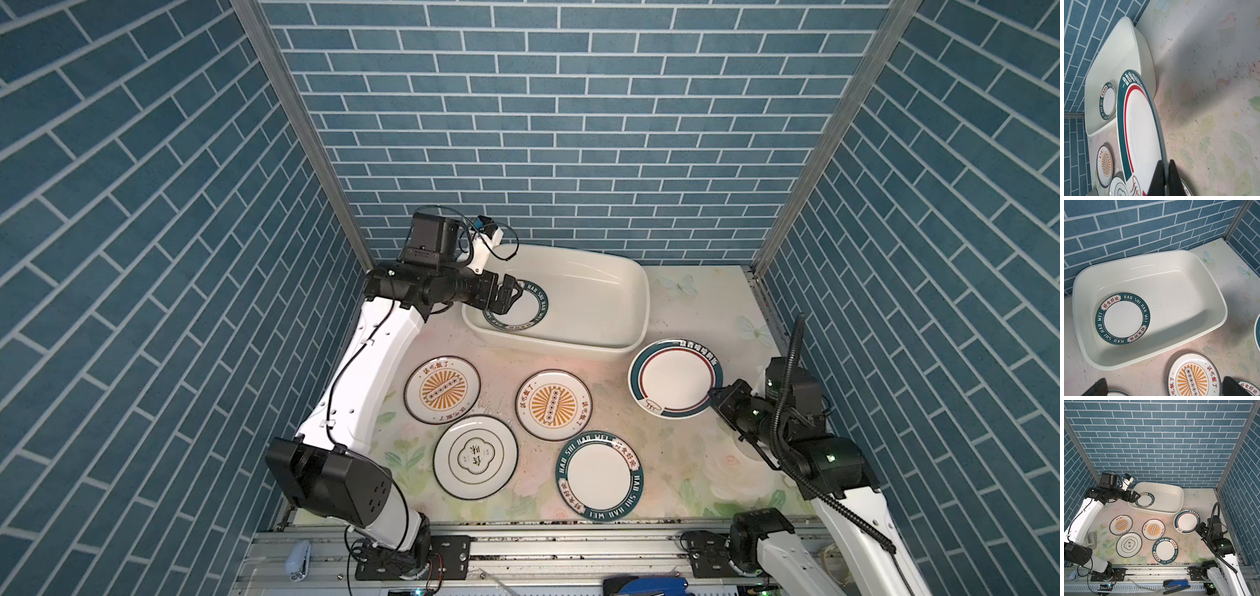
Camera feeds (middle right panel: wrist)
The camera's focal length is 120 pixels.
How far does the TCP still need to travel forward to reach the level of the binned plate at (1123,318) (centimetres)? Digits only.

31.0

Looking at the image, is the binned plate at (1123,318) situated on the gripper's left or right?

left

